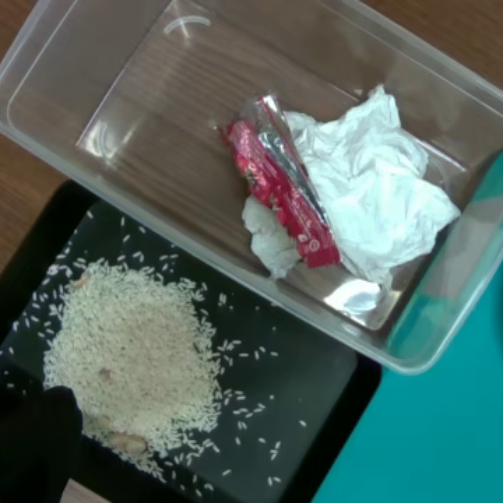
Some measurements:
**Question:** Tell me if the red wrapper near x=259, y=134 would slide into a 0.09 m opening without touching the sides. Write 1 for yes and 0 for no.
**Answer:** 1

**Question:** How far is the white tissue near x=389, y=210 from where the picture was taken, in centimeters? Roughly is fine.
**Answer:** 35 cm.

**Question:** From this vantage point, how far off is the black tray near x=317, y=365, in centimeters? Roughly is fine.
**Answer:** Looks like 36 cm.

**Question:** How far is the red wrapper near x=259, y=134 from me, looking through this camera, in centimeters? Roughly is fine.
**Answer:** Maybe 32 cm.

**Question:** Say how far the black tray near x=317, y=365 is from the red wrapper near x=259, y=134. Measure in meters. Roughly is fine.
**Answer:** I get 0.18 m.

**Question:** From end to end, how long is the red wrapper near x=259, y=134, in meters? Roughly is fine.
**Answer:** Around 0.12 m long.

